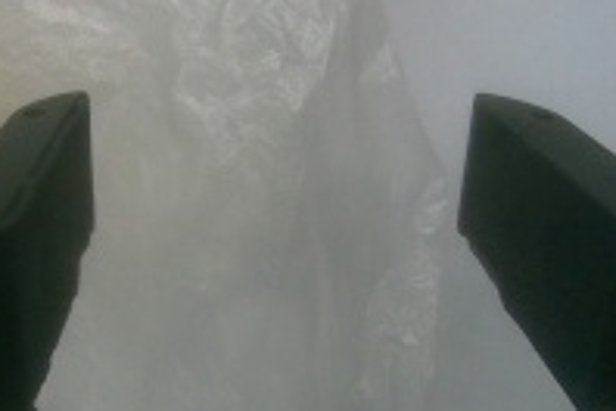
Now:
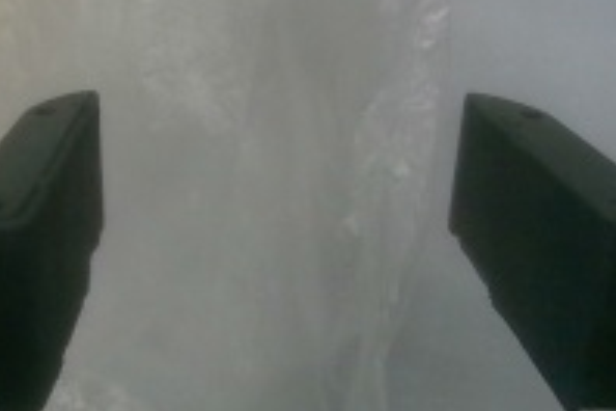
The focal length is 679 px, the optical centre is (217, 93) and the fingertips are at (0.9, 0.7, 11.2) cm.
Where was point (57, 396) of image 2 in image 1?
out of view
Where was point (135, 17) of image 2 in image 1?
[190, 195]
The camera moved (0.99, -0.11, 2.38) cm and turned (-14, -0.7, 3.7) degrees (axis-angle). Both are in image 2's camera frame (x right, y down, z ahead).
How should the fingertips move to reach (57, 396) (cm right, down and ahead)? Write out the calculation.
In image 1: out of view, so can't triangulate
Depth ≈ 14.5 cm
Right of the camera = (x - centre x) * depth / focal length = (57 - 217) * 14.5 / 679 = -3.4 cm
Down from the camera = (y - centre y) * depth / focal length = (396 - 93) * 14.5 / 679 = 6.5 cm
Offset = (right, down, depth) - fingertips = (-3.4, 6.5, 14.5) - (0.9, 0.7, 11.2) = (-4.3, 5.8, 3.3) cm
Is that point where the fingertips would close? no
